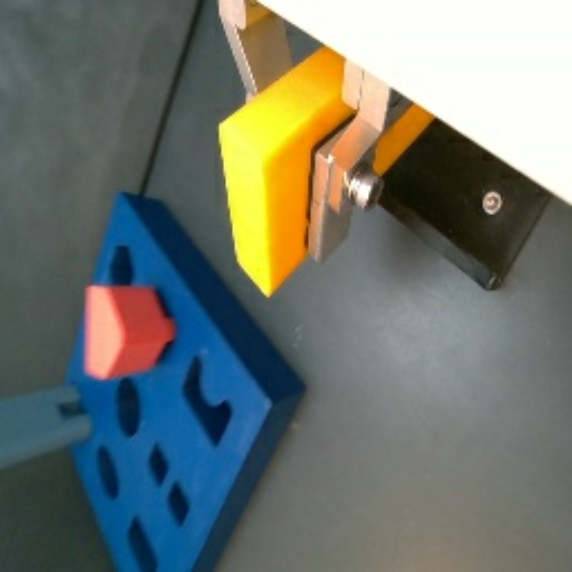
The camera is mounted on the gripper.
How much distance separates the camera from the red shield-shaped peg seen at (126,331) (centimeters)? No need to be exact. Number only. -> 25
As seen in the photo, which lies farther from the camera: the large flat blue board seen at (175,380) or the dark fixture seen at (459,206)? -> large flat blue board
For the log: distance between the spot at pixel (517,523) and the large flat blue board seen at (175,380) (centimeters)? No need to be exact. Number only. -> 25
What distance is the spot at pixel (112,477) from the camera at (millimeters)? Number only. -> 371
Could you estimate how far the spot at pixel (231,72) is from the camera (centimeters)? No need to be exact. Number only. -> 33
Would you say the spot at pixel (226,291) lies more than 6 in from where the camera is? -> yes
